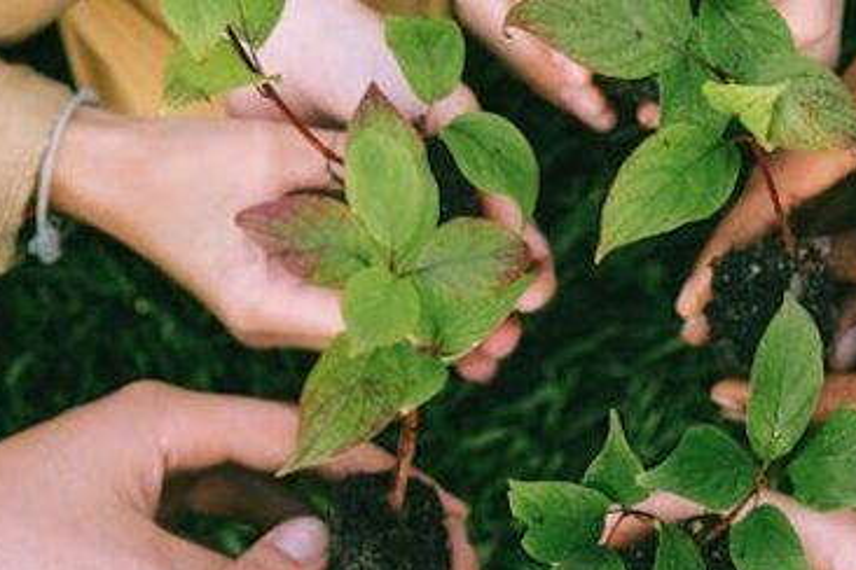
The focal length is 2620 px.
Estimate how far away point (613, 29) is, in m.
0.794
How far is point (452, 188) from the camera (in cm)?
90.7
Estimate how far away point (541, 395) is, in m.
1.084
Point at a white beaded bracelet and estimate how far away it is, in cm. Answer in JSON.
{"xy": [43, 195], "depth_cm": 98.0}
